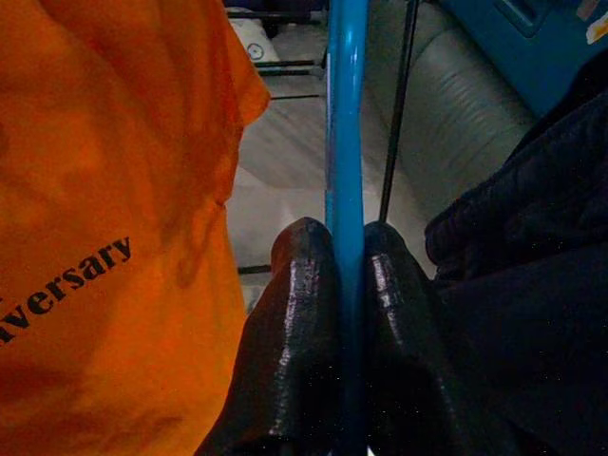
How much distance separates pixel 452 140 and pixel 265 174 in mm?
534

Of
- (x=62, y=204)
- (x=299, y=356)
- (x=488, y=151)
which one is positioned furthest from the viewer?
(x=488, y=151)

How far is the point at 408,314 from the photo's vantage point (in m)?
0.062

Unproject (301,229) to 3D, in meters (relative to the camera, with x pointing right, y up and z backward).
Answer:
(-0.001, -0.001, -0.084)

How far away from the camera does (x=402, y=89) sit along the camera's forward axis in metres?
0.733

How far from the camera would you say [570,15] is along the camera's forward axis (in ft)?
1.697

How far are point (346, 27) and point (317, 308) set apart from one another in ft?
0.222

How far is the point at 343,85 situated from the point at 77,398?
0.245 m

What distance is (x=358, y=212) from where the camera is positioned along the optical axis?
0.271ft

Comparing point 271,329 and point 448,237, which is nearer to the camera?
point 271,329

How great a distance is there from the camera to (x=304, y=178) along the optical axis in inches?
41.93

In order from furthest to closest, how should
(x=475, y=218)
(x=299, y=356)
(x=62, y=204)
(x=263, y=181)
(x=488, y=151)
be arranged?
1. (x=263, y=181)
2. (x=488, y=151)
3. (x=475, y=218)
4. (x=62, y=204)
5. (x=299, y=356)

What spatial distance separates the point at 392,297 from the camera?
0.066 m

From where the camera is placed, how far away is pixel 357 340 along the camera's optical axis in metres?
0.071

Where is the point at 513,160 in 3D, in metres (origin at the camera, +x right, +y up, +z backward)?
(0.141, 0.042, -0.258)

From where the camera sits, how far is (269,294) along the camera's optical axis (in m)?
0.069

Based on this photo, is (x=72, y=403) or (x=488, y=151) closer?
(x=72, y=403)

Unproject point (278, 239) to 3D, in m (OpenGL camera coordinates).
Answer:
(-0.006, -0.004, -0.086)

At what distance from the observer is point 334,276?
0.072 metres

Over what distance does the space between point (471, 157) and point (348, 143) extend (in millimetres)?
649

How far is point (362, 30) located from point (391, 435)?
0.087m

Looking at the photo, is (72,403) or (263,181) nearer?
(72,403)

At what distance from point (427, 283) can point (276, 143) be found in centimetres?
111.3
